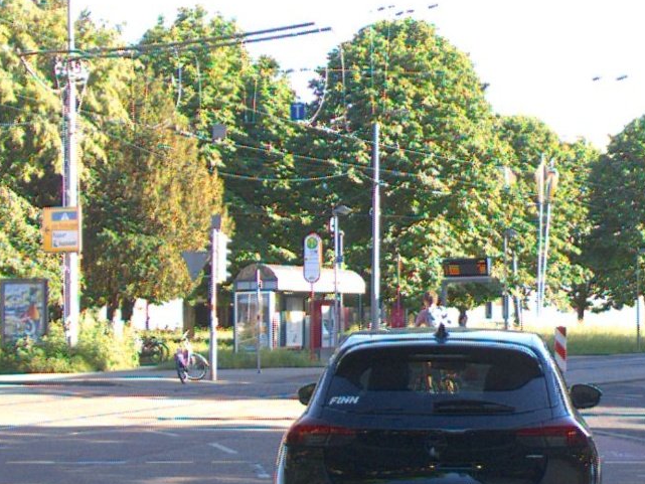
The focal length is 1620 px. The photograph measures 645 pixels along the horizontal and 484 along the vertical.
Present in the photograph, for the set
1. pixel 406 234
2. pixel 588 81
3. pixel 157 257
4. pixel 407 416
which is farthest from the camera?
pixel 406 234

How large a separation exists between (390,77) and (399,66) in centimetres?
109

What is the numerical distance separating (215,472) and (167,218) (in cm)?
3973

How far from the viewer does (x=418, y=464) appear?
7770mm

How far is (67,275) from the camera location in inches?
1906

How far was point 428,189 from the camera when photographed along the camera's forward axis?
6629 cm

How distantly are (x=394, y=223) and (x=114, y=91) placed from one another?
17318 mm

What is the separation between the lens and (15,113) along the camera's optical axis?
2026 inches

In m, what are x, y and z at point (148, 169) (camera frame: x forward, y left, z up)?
(56.20, 5.82, 2.32)

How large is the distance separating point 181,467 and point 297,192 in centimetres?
5950

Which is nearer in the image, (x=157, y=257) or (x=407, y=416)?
(x=407, y=416)

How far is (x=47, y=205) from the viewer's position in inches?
2290

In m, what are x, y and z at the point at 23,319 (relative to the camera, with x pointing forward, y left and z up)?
(48.72, 8.63, -2.16)

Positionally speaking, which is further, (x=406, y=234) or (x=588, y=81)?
(x=406, y=234)

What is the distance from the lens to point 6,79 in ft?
167

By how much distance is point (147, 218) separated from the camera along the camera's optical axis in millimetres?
55662

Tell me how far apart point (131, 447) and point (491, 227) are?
50966 millimetres

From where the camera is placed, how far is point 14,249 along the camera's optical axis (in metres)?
53.3

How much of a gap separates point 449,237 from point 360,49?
26.9 feet

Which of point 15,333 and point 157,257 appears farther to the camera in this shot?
point 157,257

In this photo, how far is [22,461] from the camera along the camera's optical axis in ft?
57.8

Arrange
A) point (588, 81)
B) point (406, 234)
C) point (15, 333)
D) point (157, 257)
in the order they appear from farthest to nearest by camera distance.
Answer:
1. point (406, 234)
2. point (157, 257)
3. point (15, 333)
4. point (588, 81)

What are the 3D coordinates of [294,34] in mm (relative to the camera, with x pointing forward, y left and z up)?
(34143, 552, 4079)
